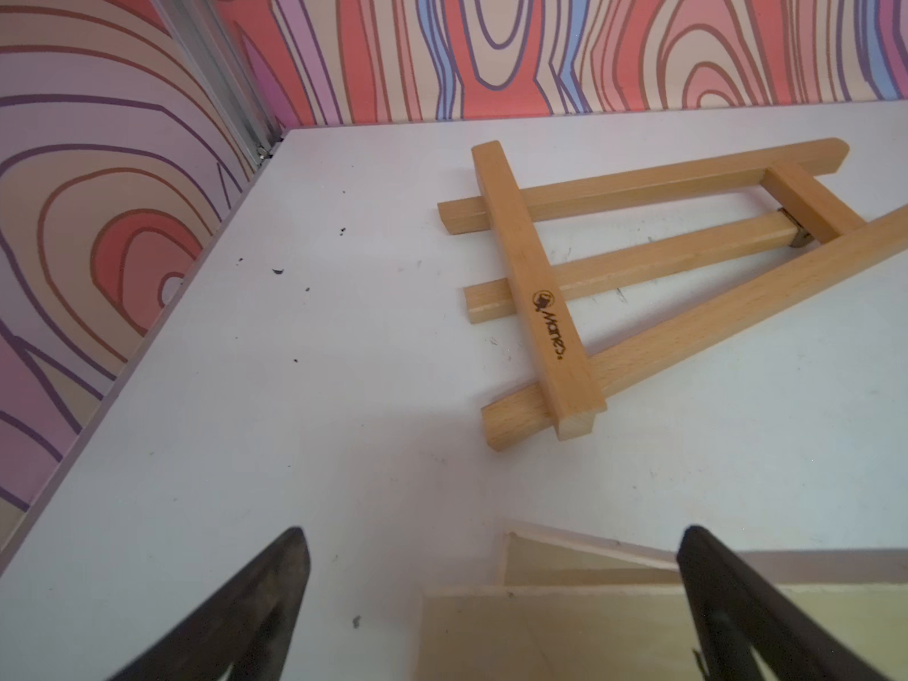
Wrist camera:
sideways move needed to align with the stouter easel at <536, 282>? I need it in meters.

0.021 to the right

How far ahead, along the approach direction, is the stouter easel at <536, 282> from the gripper fingers? I need it in meters.

0.119

Up-down offset from the TCP line to the stouter easel at <536, 282>, per the wrist camera? I need it in meters.

0.024 up

